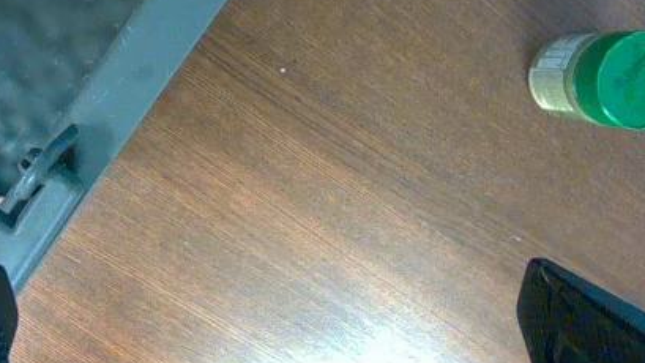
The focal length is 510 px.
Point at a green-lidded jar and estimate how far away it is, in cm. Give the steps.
Pixel: (611, 78)
Opposite edges: (610, 33), (610, 127)
Apparent size = 127 - 33 = 94 px
Real size ≈ 6.3 cm
Distance = focal length · real size / apparent size = 510 · 6.3 / 94 = 34.2 cm
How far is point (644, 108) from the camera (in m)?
0.341
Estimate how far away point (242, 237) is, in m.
0.417
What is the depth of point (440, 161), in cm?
42.2
